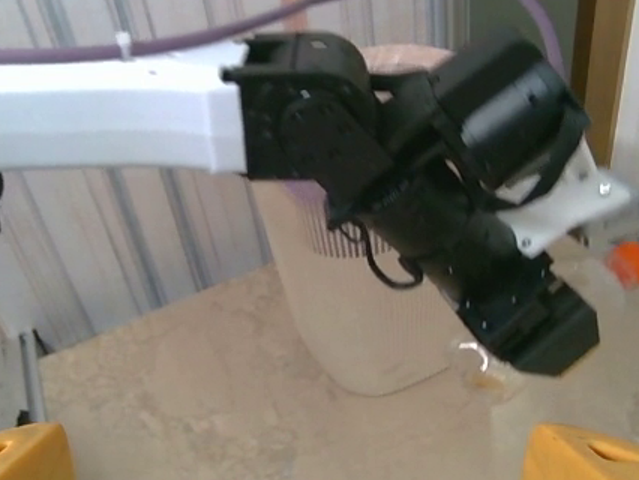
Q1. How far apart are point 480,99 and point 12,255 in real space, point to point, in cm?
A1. approximately 68.6 centimetres

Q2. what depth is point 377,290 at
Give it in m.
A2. approximately 0.555 metres

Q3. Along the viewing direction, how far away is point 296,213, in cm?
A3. approximately 54.8 centimetres

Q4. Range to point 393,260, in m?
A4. approximately 0.532 metres

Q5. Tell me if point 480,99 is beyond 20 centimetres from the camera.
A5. yes

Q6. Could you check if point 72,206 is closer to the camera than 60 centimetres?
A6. no

